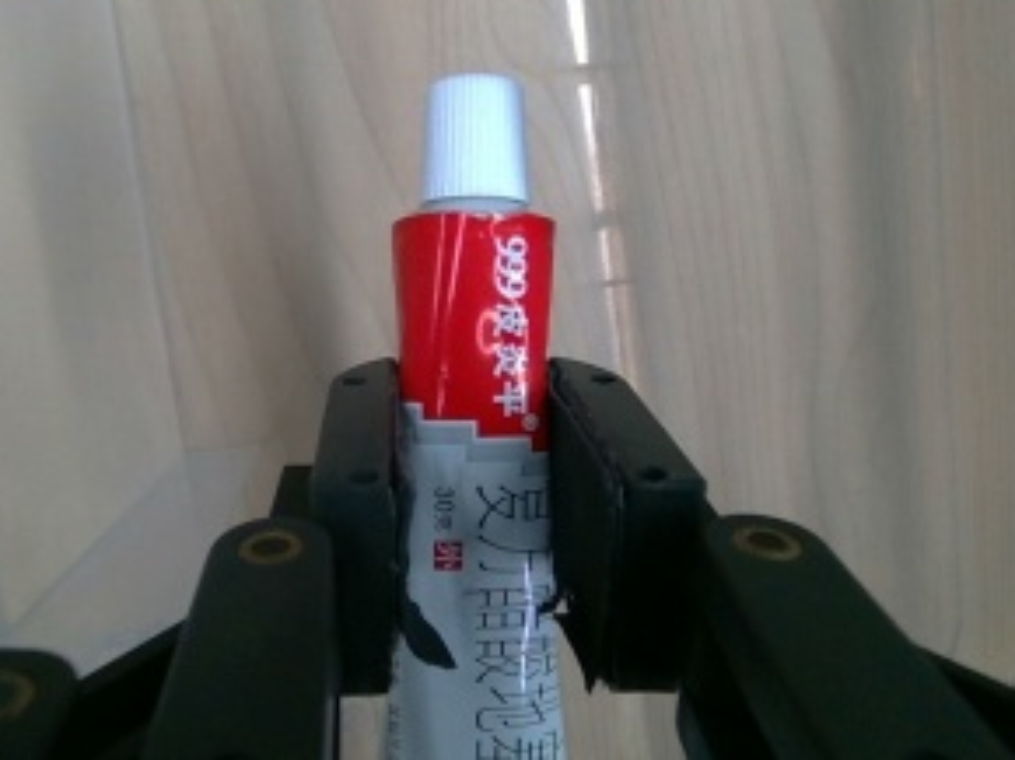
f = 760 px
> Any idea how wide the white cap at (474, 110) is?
1.2cm.
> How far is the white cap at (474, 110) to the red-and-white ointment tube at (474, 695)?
7.0cm.
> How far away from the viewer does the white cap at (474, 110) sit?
9.3cm.
